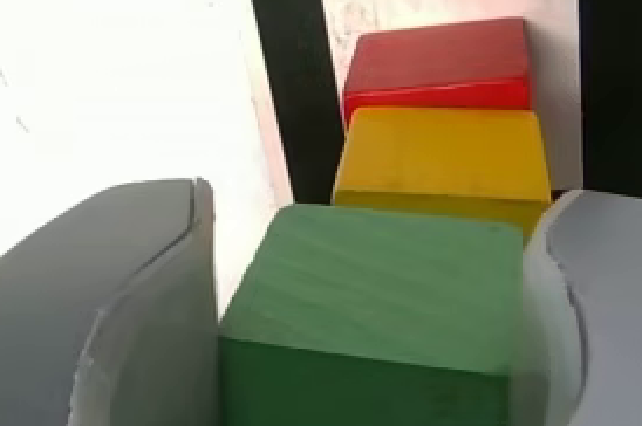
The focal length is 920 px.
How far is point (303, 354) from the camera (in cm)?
11.5
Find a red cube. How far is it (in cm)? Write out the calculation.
Location: (469, 64)
Endpoints: (348, 75), (528, 63)
Span in pixels = sqrt((528 - 348)^2 + (75 - 63)^2) = 180 px
Real span ≈ 4.0 cm
Distance = focal length * real span / span in pixels = 920 * 4.0 / 180 = 20.4 cm
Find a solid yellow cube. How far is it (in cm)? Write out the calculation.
Location: (444, 162)
Endpoints: (347, 143), (546, 178)
Span in pixels = sqrt((546 - 347)^2 + (178 - 143)^2) = 202 px
Real span ≈ 4.0 cm
Distance = focal length * real span / span in pixels = 920 * 4.0 / 202 = 18.2 cm
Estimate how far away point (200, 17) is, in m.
0.243
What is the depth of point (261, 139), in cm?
25.9
